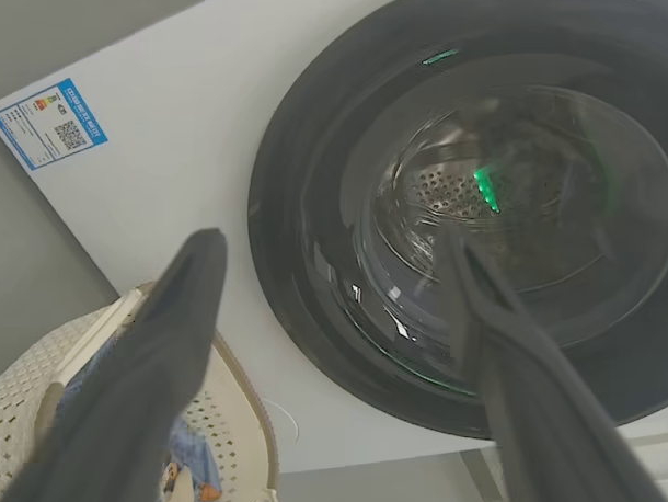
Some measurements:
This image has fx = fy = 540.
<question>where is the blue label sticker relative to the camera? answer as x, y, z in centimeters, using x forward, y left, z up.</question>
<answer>[51.2, 27.6, 5.3]</answer>
